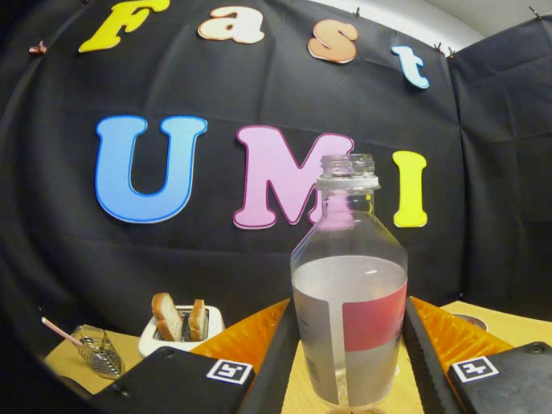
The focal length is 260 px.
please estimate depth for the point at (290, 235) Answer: roughly 66.2 cm
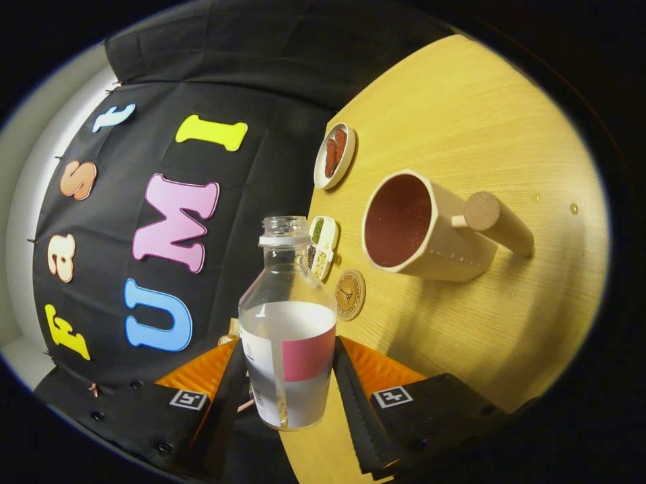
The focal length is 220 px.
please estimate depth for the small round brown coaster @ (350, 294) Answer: roughly 32.5 cm
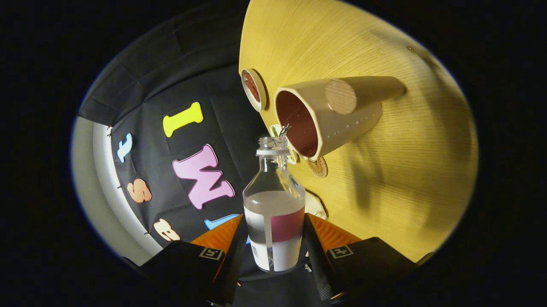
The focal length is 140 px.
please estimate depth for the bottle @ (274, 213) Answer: roughly 10.4 cm
